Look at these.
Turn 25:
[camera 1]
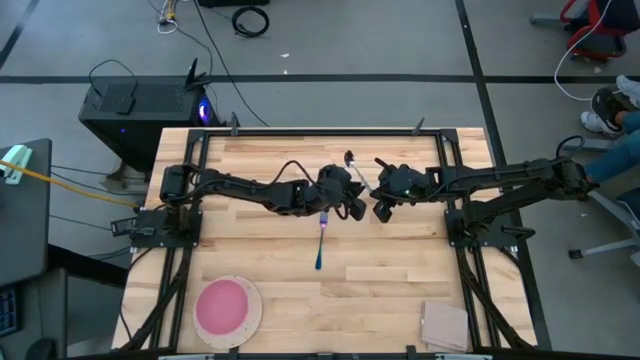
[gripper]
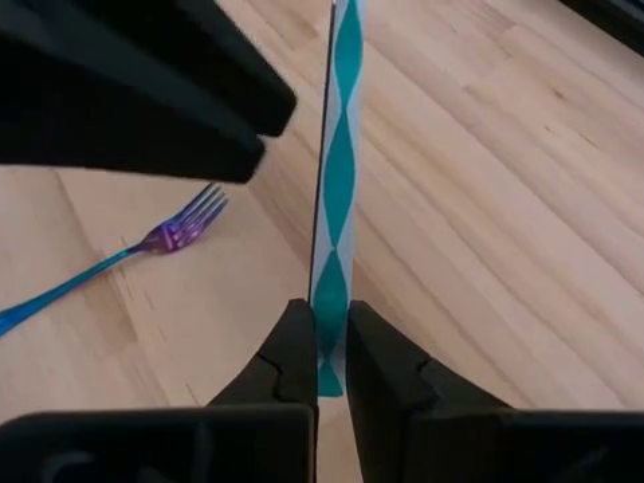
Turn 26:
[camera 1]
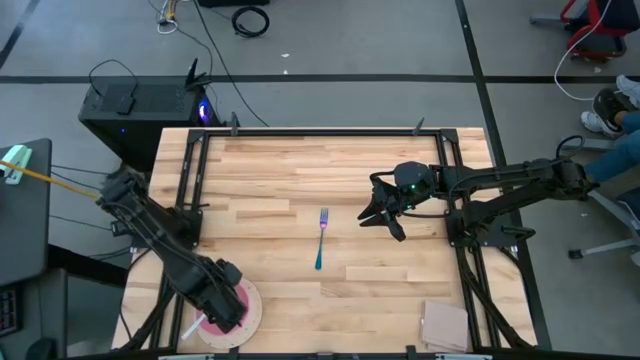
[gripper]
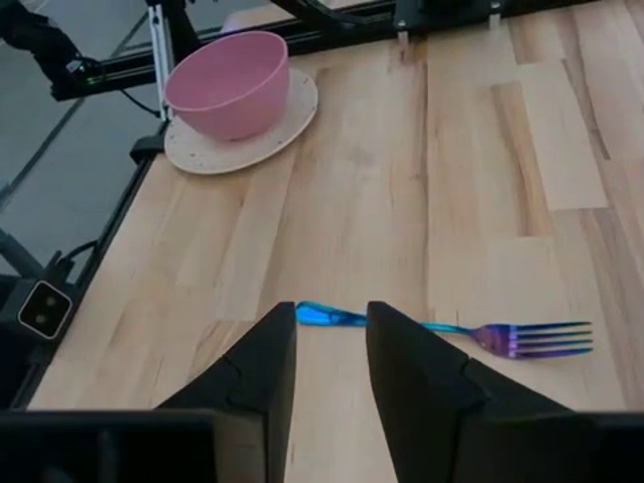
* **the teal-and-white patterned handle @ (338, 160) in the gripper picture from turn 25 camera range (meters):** 0.10
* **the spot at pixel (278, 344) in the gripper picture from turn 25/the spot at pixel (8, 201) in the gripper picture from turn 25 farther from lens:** spot at pixel (8, 201) in the gripper picture from turn 25
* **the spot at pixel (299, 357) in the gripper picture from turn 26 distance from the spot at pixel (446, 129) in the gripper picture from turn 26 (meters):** 0.28
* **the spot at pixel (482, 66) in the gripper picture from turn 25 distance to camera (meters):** 0.34
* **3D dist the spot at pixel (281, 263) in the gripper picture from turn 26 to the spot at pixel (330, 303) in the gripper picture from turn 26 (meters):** 0.07
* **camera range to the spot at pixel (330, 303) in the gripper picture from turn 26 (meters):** 0.36
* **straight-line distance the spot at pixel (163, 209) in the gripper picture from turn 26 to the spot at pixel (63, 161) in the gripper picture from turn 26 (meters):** 2.23
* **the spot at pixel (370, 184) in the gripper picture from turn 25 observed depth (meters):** 0.30
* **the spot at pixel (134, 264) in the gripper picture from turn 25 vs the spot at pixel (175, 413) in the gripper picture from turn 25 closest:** spot at pixel (175, 413) in the gripper picture from turn 25
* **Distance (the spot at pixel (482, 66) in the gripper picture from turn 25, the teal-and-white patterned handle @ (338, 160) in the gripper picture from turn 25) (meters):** 0.29
